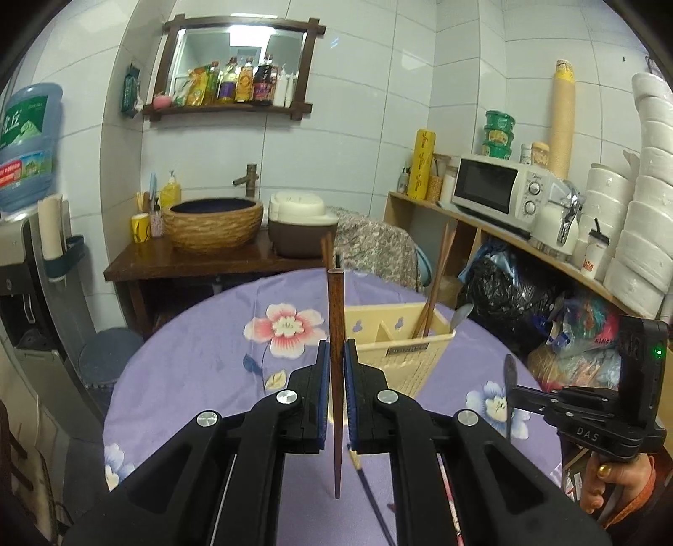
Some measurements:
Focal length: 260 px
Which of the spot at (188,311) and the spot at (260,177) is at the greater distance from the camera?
spot at (260,177)
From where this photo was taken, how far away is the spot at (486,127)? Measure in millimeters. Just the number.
860
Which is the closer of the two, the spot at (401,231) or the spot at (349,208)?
spot at (401,231)
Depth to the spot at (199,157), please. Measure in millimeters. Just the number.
934
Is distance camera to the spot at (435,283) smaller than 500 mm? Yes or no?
yes
